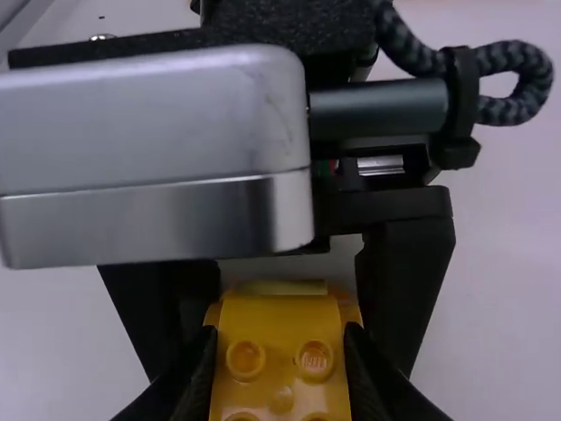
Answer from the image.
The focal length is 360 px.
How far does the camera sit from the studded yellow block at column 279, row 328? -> 9.1 cm
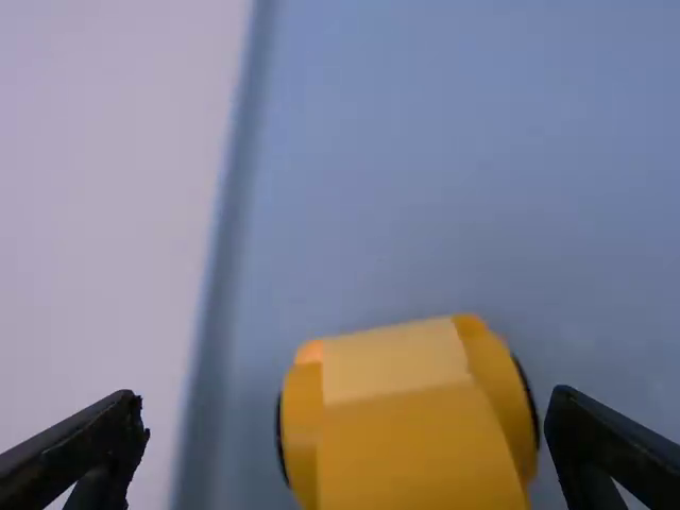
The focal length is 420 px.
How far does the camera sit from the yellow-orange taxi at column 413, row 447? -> 7.6 cm
